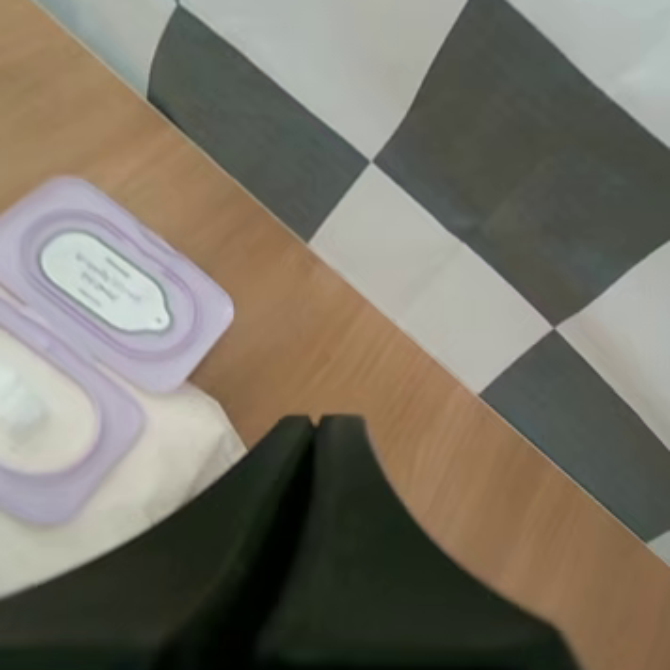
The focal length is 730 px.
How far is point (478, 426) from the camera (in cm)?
48.7
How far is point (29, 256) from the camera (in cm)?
32.9
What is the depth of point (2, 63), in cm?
46.3
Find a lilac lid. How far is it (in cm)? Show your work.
Pixel: (66, 249)
Edge pixels: (11, 208), (200, 357)
Span in pixels = sqrt((200 - 11)^2 + (357 - 208)^2) = 241 px
Actual span ≈ 11.0 cm
Distance = focal length * actual span / span in pixels = 730 * 11.0 / 241 = 33.3 cm
